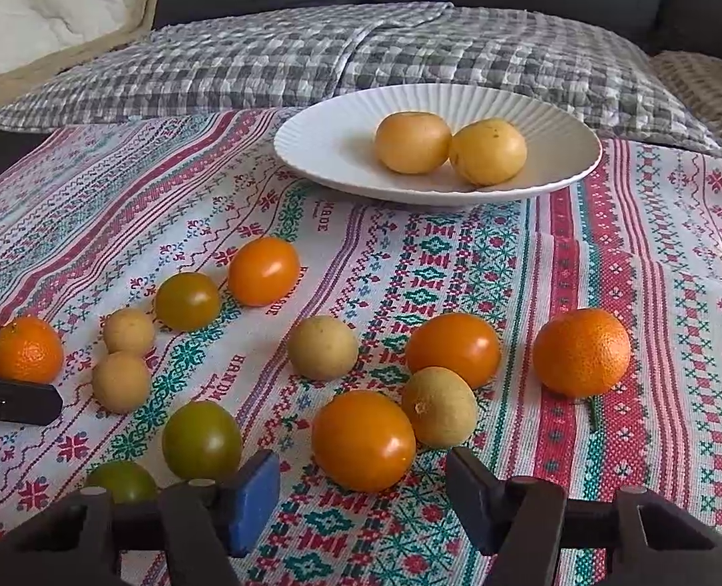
depth of pixel x=717, y=451
A. 14 cm B. 30 cm
Answer:
A.
For the log: distance between pixel x=56, y=59 and pixel x=438, y=514?
A. 194 cm B. 118 cm
Answer:
B.
Tell me how far it is between pixel x=717, y=451 and pixel x=364, y=409.
A. 31 cm B. 14 cm C. 20 cm D. 47 cm
Answer:
B.
